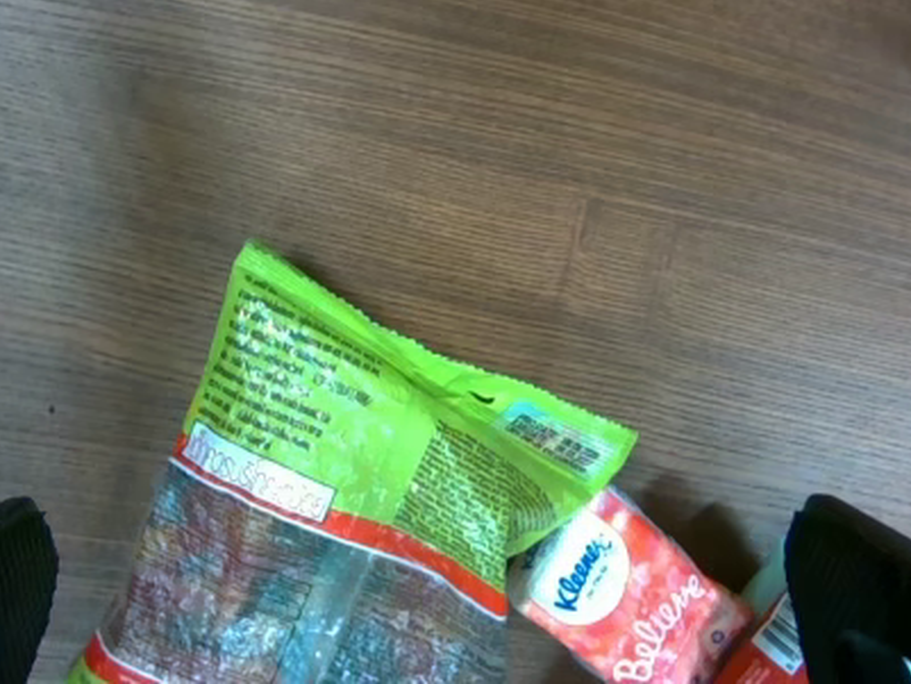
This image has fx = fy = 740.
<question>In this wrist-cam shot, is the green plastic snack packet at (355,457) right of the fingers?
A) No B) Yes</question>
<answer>A)</answer>
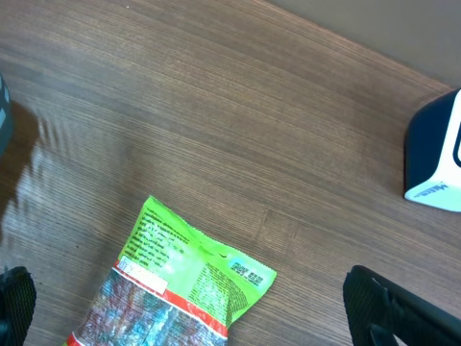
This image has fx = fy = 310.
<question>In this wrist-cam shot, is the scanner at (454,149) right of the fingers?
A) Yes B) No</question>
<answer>A)</answer>
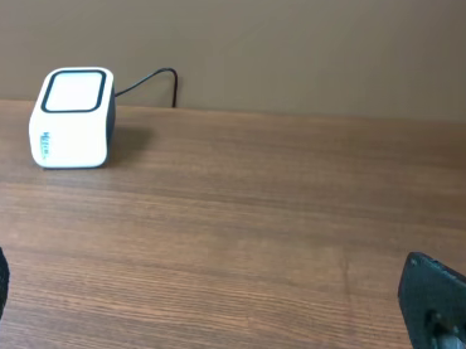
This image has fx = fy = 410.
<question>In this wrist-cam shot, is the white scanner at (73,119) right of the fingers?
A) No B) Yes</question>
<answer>A)</answer>
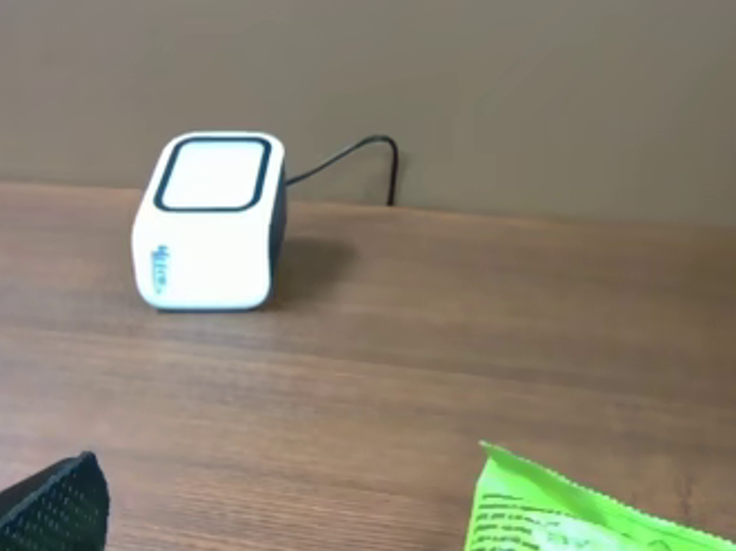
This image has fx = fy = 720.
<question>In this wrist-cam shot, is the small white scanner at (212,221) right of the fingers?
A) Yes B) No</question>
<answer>B)</answer>
